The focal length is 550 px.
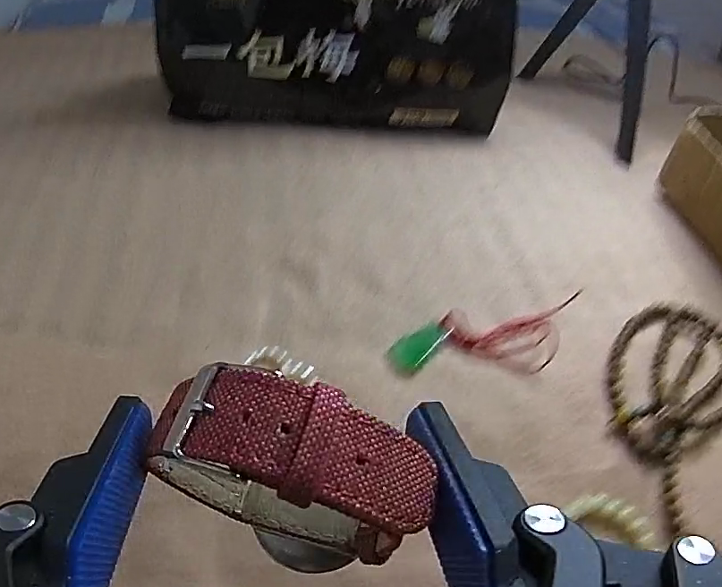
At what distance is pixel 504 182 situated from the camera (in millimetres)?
341

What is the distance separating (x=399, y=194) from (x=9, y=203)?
233 mm

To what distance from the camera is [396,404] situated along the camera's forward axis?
226mm

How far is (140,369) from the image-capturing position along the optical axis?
0.718 feet

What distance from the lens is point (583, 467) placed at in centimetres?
21.5

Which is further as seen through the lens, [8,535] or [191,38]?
[191,38]

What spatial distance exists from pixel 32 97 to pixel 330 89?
23.6 centimetres

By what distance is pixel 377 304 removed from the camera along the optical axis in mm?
261

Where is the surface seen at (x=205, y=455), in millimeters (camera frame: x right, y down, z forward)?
(-25, 27, 87)

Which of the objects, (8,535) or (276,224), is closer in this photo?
(8,535)

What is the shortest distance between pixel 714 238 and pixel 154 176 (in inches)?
14.27

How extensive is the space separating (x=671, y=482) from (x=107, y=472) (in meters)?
0.227

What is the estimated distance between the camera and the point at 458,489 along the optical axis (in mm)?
92

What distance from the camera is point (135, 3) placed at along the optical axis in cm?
54.5

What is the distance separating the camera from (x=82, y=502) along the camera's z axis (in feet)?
0.247

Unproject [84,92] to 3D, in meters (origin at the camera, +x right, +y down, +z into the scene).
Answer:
(-0.208, -0.155, 0.364)

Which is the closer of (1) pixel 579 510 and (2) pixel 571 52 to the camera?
(1) pixel 579 510
